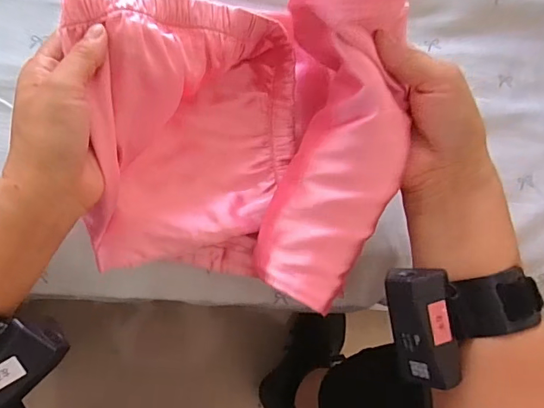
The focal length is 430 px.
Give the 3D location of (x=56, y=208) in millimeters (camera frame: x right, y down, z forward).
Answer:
(-124, 2, 231)

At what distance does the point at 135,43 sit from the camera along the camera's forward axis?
255 millimetres

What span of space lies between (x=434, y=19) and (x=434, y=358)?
31.9cm

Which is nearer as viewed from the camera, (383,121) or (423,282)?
(423,282)

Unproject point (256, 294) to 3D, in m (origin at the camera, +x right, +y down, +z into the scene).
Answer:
(-0.016, 0.077, 0.366)

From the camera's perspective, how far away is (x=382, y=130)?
0.29 meters

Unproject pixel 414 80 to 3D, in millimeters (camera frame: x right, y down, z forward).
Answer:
(85, -77, 291)

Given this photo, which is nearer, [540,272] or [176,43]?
[176,43]

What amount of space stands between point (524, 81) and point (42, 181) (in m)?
0.44

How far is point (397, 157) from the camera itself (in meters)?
0.29

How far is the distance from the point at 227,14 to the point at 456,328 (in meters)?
0.25

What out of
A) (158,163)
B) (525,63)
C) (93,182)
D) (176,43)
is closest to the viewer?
(93,182)

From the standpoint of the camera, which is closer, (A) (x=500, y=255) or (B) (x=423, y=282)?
(B) (x=423, y=282)

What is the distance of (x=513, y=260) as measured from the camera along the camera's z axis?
288 mm

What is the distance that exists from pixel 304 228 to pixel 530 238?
0.23 metres

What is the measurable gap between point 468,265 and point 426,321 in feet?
0.16

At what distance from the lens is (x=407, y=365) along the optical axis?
27.8cm

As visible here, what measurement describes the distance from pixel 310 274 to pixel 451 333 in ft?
0.28

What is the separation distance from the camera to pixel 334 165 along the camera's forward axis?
296 millimetres

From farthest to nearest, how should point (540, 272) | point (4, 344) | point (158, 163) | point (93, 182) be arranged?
1. point (540, 272)
2. point (158, 163)
3. point (93, 182)
4. point (4, 344)

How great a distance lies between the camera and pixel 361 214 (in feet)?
0.98

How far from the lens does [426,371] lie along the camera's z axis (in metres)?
0.27

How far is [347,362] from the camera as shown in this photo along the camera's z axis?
551mm
